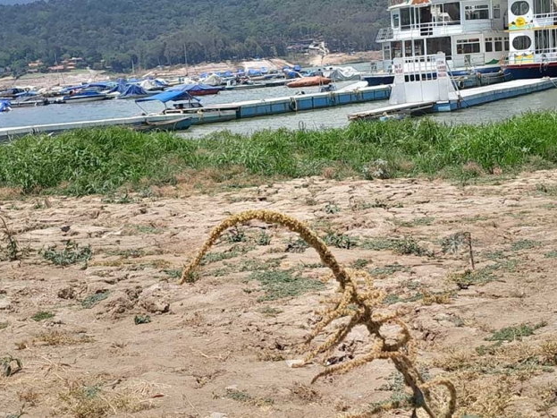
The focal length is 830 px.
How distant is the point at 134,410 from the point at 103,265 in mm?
3671

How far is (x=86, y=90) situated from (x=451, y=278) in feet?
242

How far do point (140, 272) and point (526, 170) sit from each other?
20.8 ft

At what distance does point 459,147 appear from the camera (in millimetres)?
12797

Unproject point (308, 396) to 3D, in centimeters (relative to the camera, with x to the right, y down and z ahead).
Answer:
(17, 109, 487)

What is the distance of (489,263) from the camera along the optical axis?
23.6ft

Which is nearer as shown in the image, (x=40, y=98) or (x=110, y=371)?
(x=110, y=371)

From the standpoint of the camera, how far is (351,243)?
8315 mm

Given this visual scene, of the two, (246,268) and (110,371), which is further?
(246,268)

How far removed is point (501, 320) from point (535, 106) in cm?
2689

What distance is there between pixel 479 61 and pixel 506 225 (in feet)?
128

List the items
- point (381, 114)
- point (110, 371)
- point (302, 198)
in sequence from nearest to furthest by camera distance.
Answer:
1. point (110, 371)
2. point (302, 198)
3. point (381, 114)

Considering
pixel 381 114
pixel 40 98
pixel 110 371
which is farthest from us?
pixel 40 98

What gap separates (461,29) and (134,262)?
40.2 m

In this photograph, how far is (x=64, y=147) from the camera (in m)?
13.8

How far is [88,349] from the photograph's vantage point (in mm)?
5903

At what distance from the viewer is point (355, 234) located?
871 cm

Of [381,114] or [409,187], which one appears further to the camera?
[381,114]

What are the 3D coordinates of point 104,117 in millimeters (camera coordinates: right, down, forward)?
(-9468, -4953, 45131)

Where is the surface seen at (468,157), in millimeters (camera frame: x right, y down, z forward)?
(2851, -767, 12516)

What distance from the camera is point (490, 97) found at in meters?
33.0

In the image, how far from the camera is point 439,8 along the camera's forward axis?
46.3 m

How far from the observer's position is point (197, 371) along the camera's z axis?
17.6 feet
